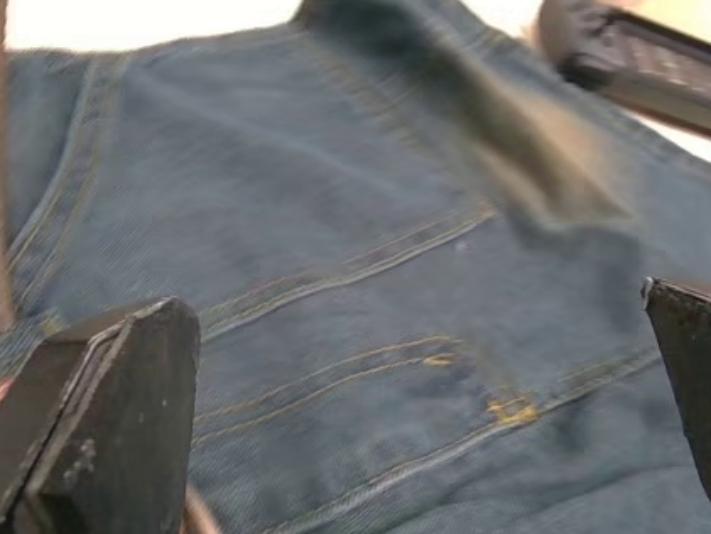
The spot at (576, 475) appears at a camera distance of 8.4 inches.
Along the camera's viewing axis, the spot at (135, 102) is 11.2 inches out.
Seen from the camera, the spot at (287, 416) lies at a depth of 7.9 inches.
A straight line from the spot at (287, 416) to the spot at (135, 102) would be 6.3 inches long.
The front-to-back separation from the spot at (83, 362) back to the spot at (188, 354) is 1.1 inches.
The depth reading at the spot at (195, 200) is 10.1 inches.
